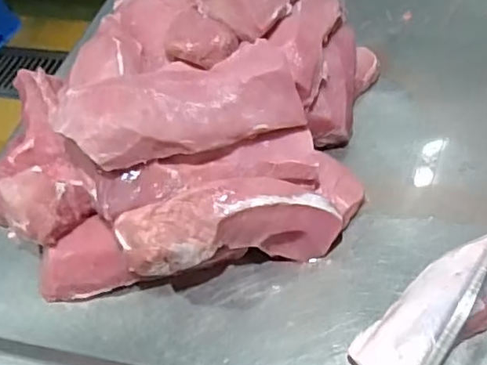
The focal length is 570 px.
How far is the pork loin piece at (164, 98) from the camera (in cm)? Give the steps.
Opposite edges: (58, 132), (292, 73)
Actual size ≈ 31.0 cm
Size in pixels = √((292 − 58)² + (132 − 73)²) = 241 px
Depth = focal length × actual size ÷ size in pixels = 570 × 31.0 ÷ 241 = 73.3 cm
